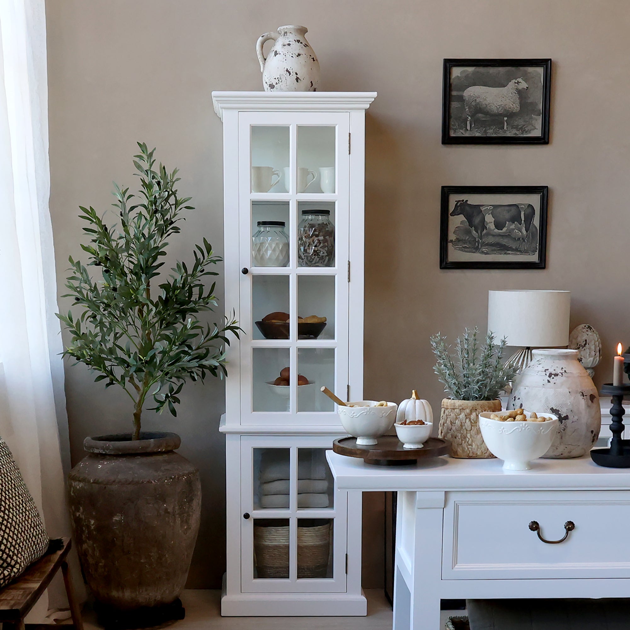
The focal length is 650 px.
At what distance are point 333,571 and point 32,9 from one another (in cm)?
262

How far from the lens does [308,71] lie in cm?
260

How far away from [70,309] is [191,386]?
0.64 meters

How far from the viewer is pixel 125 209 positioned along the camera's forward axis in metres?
2.62

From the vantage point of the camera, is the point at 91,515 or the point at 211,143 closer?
the point at 91,515

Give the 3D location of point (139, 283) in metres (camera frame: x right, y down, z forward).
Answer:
(-0.68, -0.12, 2.50)

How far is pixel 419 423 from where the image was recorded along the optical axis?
57.7 inches

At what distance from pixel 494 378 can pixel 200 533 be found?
190cm

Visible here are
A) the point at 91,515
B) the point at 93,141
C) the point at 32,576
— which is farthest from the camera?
the point at 93,141

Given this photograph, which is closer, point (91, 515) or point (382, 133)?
point (91, 515)

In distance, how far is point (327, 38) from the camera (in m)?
2.89

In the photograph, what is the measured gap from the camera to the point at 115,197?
9.42 ft

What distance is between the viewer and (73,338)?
2492 millimetres

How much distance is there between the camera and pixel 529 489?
1.34 m

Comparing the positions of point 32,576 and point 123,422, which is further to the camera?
point 123,422

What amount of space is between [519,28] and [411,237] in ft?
3.43

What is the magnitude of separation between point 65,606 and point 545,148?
2.86m

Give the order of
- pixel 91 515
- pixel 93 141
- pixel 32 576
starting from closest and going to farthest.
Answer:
pixel 32 576 < pixel 91 515 < pixel 93 141

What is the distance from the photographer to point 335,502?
2666mm

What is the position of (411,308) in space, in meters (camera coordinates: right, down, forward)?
(0.44, -0.03, 2.95)

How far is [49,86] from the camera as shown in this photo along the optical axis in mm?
2857

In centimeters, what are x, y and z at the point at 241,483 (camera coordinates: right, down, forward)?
(-30, 69, 264)

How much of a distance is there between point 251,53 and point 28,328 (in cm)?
151
